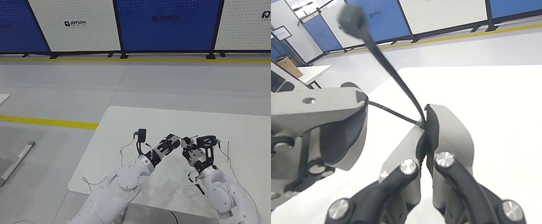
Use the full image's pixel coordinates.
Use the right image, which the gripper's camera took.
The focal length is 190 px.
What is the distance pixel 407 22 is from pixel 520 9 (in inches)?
66.17

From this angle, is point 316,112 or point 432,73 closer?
point 316,112

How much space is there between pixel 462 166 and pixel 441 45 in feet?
8.406

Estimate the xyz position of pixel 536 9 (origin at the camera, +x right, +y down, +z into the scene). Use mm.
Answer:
(1442, -1116, 1815)

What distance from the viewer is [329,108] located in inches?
4.22

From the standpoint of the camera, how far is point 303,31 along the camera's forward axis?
16.462ft

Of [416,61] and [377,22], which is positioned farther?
[377,22]

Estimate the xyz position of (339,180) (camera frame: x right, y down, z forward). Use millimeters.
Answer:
(-126, 136, 360)

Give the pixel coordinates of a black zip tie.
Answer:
(396, 80)

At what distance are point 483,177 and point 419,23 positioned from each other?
3.036m

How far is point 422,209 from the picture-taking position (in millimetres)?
239

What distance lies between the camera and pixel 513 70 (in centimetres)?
38.0

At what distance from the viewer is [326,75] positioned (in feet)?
11.830

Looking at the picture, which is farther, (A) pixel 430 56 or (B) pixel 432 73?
(A) pixel 430 56

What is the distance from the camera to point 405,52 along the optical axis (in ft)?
9.216

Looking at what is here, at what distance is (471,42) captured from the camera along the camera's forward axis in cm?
211.3

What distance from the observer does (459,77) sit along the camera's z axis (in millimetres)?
458

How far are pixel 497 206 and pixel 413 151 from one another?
4.9cm
